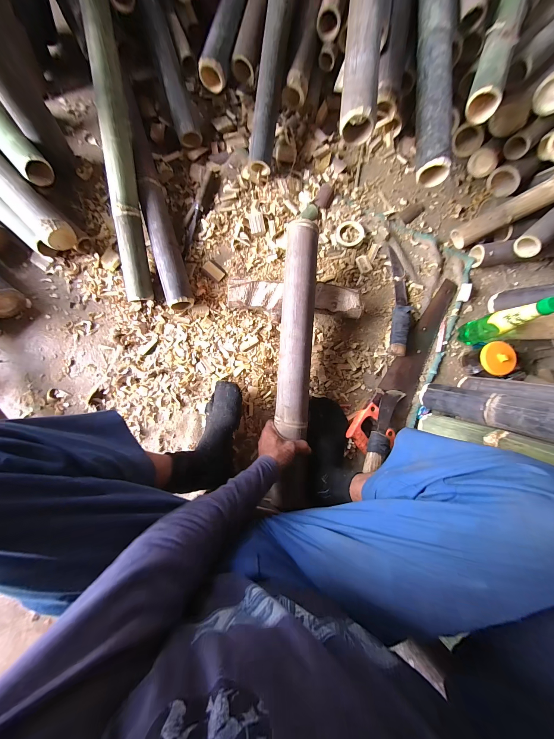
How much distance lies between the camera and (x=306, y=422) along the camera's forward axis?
57.0cm

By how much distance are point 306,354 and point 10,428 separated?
469 millimetres

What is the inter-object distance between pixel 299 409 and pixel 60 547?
0.41 meters

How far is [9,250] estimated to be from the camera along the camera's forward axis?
626 mm

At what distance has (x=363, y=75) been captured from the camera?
45.9 centimetres

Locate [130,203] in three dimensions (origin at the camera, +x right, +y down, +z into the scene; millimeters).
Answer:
(-332, -377, 590)

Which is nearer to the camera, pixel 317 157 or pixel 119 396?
pixel 119 396

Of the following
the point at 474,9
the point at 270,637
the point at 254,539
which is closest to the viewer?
the point at 270,637

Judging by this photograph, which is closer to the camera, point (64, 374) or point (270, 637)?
point (270, 637)

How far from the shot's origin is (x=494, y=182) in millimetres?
702

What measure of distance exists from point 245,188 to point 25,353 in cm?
67.8

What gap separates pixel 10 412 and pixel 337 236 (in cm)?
90.1

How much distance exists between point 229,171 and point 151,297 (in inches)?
15.27

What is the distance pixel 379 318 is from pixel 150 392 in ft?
1.99

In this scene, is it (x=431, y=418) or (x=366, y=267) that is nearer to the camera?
(x=431, y=418)

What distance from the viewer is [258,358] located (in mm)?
652

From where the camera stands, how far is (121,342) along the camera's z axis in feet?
2.07

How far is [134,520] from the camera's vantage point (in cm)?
36.4

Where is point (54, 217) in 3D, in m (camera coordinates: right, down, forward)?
(-0.475, -0.324, 0.555)

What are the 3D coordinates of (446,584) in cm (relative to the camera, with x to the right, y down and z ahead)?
(16.5, 20.9, 25.3)

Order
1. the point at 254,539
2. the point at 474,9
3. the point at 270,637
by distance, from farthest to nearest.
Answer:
the point at 474,9 → the point at 254,539 → the point at 270,637

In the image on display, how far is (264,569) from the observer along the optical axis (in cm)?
32.9

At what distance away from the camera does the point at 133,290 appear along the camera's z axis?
607mm
